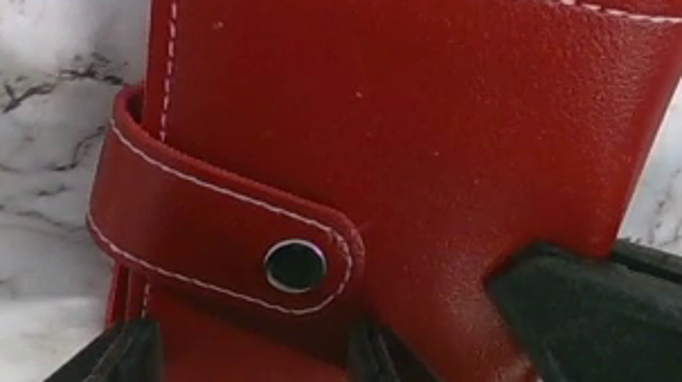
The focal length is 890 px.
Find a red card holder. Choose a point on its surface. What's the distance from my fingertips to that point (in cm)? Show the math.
Where the fingertips would meet: at (253, 343), depth ≈ 14.9 cm
Red card holder: at (372, 108), depth ≈ 12.7 cm
Ahead = object depth − fingertip depth = 12.7 − 14.9 = -2.2 cm
Right of the fingertips ≈ 1.8 cm
Down from the fingertips ≈ -3.6 cm
Distance = √(ahead² + right² + down²) = √((-2.2)² + 1.8² + (-3.6)²) = 4.6 cm
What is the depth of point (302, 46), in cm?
12.2
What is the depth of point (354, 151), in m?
0.131
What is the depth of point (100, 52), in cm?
13.5
